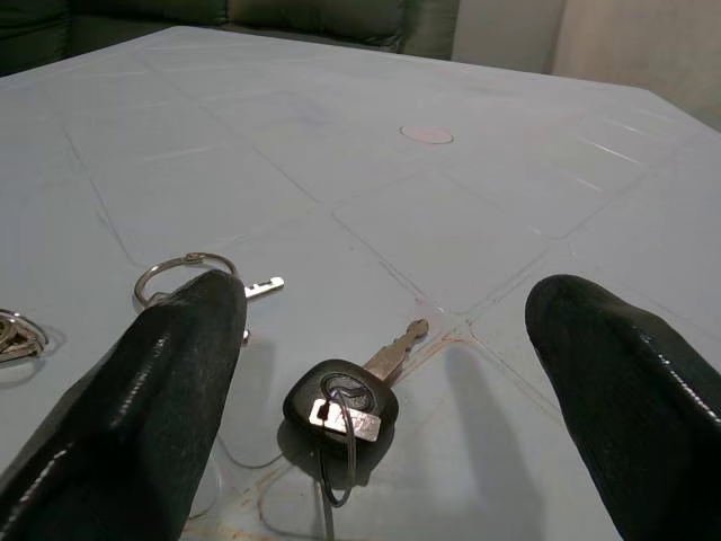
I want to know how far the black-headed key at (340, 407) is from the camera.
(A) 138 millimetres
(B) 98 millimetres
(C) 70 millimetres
(A) 138 millimetres
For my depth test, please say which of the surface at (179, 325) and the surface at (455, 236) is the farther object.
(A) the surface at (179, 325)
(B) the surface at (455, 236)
(B) the surface at (455, 236)
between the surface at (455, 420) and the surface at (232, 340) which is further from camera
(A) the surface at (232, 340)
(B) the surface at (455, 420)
(B) the surface at (455, 420)
